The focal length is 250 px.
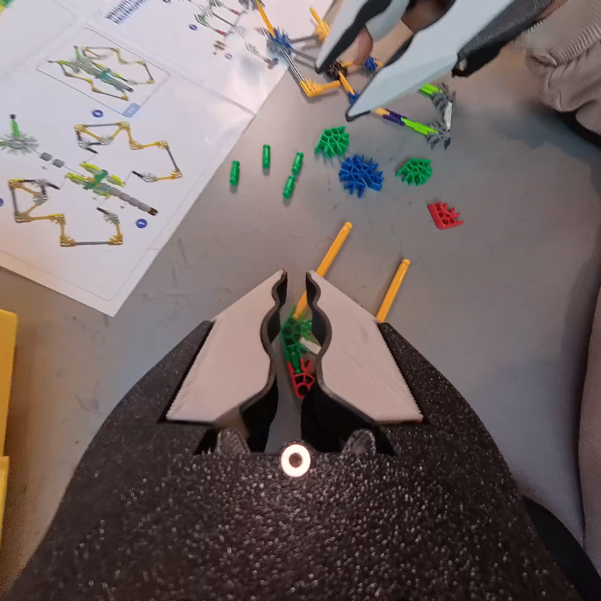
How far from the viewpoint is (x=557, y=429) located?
0.191 m

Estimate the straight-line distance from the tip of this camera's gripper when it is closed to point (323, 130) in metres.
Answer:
0.140

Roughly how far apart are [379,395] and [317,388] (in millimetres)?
18

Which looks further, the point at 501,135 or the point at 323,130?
the point at 501,135

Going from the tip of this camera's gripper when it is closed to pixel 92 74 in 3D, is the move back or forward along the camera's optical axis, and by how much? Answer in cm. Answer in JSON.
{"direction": "forward", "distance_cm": 3.0}

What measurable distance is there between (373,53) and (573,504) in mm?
416

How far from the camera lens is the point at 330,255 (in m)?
0.182

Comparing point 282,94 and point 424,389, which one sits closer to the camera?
point 424,389

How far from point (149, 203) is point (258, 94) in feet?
0.437

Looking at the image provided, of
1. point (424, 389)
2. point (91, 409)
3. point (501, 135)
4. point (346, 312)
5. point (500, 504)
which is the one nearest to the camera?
point (500, 504)

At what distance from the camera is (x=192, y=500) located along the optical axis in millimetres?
46

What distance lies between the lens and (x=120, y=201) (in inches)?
6.59

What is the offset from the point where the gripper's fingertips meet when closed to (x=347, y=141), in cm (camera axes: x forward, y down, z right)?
(6.0, -12.0, 3.9)

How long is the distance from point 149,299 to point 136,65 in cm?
18.6

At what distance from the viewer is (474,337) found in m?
0.197

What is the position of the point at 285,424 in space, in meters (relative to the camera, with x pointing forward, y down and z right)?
(0.155, 0.076, -0.010)

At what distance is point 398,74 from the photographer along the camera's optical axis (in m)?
0.151

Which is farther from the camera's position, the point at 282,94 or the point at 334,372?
the point at 282,94

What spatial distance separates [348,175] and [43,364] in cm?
23.6

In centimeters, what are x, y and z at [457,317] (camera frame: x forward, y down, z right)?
(19.9, 1.3, 12.4)

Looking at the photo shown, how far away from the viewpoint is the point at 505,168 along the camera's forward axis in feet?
0.824

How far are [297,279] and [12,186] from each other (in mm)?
185

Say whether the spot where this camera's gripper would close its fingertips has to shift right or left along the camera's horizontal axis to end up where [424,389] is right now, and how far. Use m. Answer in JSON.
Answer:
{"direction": "right", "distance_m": 0.035}

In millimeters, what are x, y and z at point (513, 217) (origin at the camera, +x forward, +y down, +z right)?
(237, -79, 200)

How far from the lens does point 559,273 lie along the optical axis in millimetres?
231

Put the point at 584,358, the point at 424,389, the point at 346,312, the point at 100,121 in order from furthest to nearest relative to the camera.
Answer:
1. the point at 584,358
2. the point at 100,121
3. the point at 346,312
4. the point at 424,389

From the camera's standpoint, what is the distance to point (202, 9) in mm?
221
